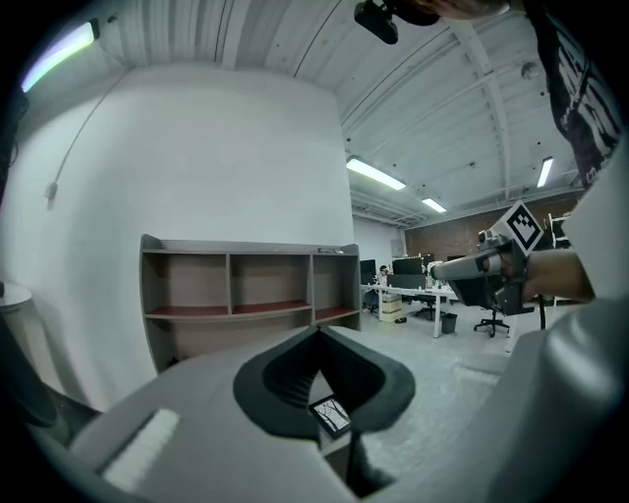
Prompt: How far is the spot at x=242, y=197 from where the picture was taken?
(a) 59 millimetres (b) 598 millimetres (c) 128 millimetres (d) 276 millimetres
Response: (b) 598 millimetres

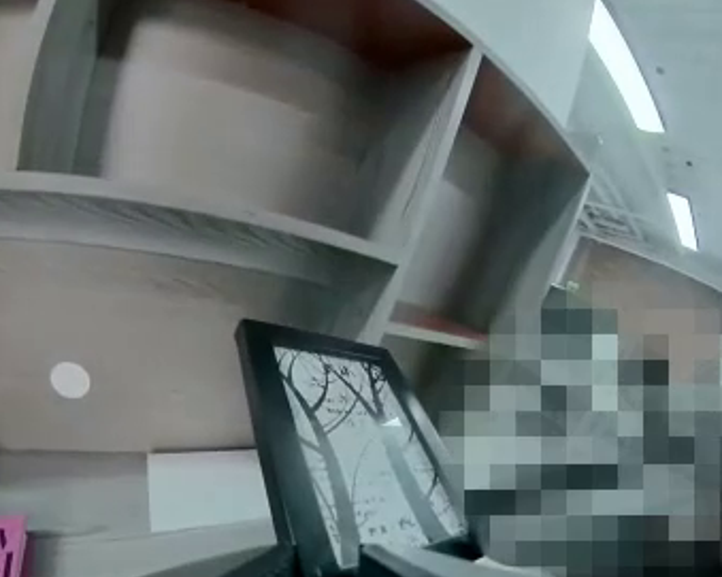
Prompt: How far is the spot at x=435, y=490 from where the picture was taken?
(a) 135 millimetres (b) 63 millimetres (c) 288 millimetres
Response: (a) 135 millimetres

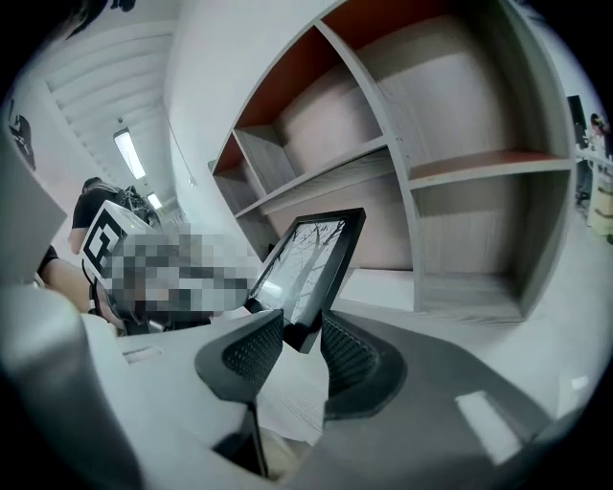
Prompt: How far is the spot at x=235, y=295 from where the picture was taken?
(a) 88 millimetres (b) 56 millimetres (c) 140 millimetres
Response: (c) 140 millimetres

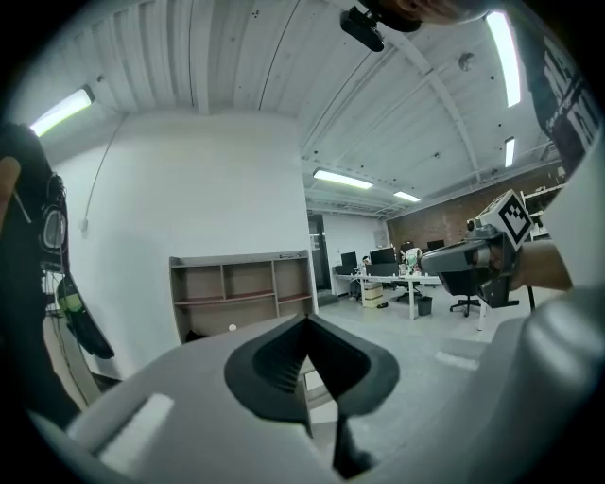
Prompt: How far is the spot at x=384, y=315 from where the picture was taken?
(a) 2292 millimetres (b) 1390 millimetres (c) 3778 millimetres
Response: (a) 2292 millimetres

